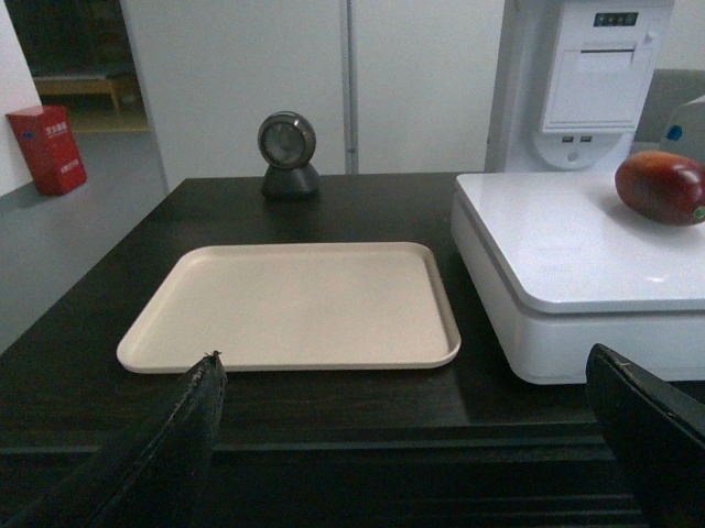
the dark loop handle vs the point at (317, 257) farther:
not visible
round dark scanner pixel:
(288, 154)
